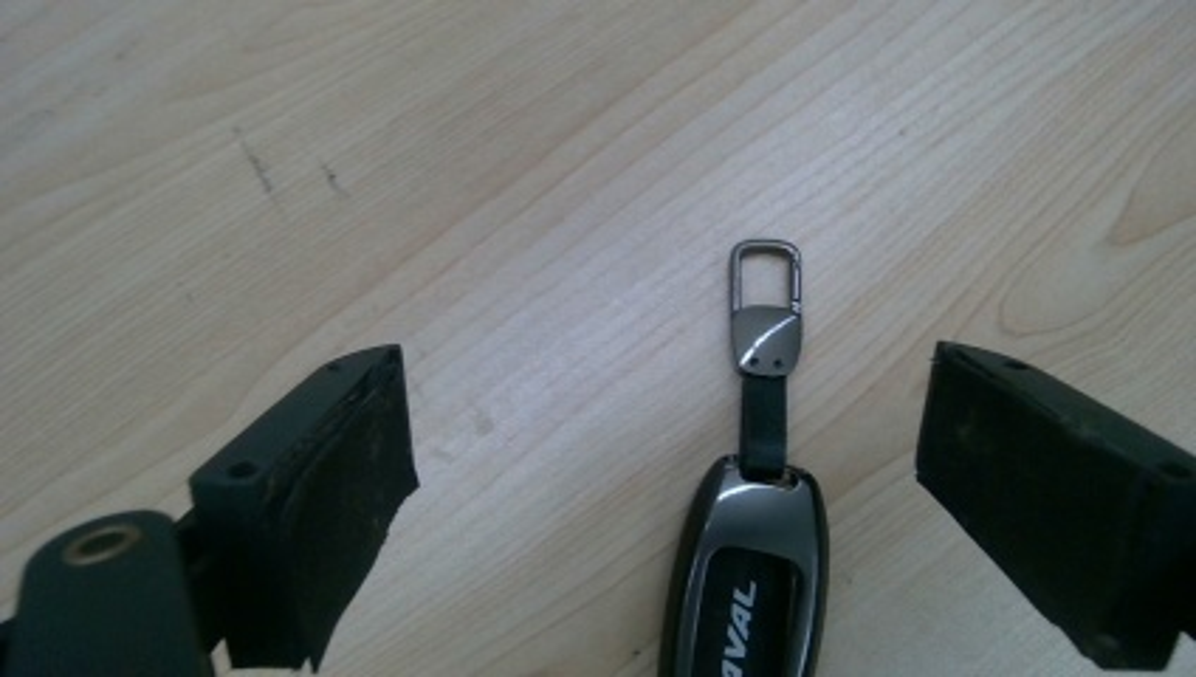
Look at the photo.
Question: I'd like the distance from the camera to the small metal carabiner keychain. Give it in m. Round it.
Answer: 0.16 meters

Question: How wide does the metal key clip measure in m? Round it.
Answer: 0.02 meters

